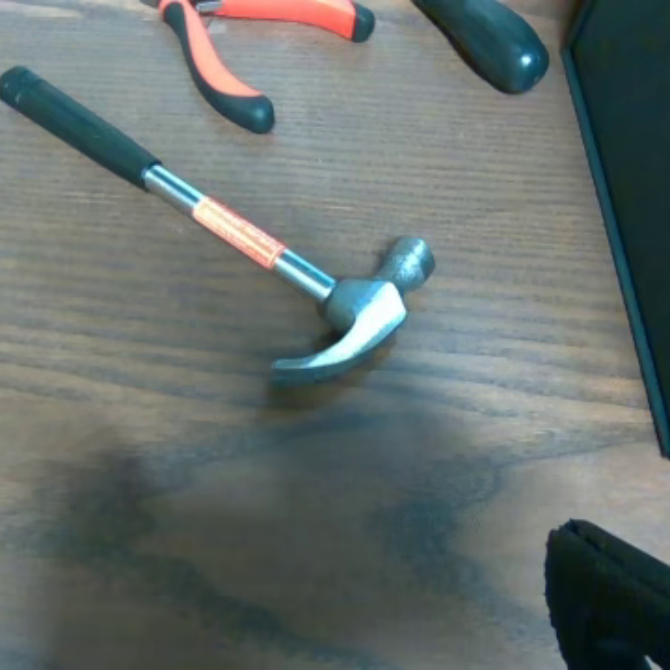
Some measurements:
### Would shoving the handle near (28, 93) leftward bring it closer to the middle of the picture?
no

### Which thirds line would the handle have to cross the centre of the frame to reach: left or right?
right

